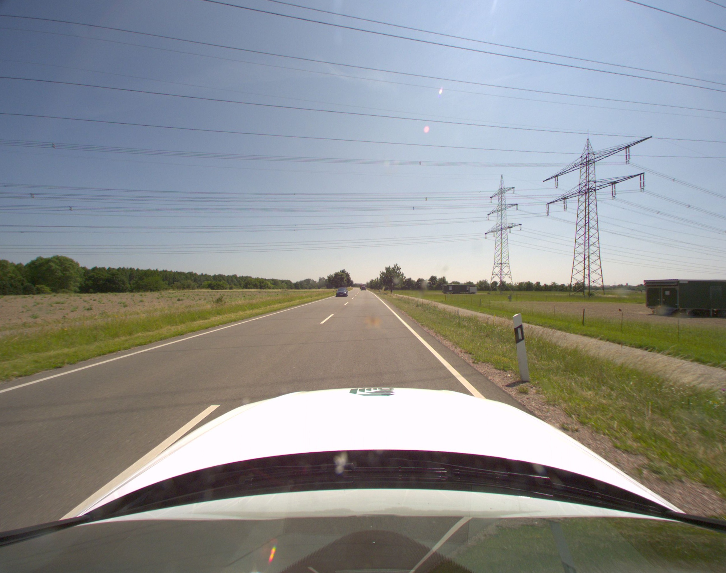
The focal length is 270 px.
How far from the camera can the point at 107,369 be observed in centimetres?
529

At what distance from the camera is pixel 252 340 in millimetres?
7980

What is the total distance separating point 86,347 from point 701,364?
1838cm

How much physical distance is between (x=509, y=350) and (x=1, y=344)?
501 inches

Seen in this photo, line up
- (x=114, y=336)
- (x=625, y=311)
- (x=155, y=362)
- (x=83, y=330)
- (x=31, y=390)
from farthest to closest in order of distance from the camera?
(x=625, y=311) → (x=83, y=330) → (x=114, y=336) → (x=155, y=362) → (x=31, y=390)

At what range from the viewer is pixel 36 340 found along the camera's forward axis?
23.1 feet

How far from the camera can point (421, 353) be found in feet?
20.0

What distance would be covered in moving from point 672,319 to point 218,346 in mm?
32778

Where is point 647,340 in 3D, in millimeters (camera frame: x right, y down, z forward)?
(12457, 2448, 12130)

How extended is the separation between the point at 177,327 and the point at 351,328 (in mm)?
7012

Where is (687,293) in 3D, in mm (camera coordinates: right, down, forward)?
(29741, 821, 25325)

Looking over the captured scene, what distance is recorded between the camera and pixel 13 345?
684cm

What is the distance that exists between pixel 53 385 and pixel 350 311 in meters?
12.8

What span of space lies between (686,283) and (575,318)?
14902 millimetres

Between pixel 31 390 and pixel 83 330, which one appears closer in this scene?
pixel 31 390

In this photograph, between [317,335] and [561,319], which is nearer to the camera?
[317,335]

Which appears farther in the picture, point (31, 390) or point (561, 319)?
point (561, 319)

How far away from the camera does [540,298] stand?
159 ft

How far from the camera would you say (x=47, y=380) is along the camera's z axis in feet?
15.0

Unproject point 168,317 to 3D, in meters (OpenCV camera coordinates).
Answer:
(-8.32, 1.32, 11.30)

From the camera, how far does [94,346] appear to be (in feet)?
23.7

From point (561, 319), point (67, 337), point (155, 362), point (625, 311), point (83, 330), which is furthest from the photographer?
point (625, 311)

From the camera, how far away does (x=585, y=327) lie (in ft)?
52.9
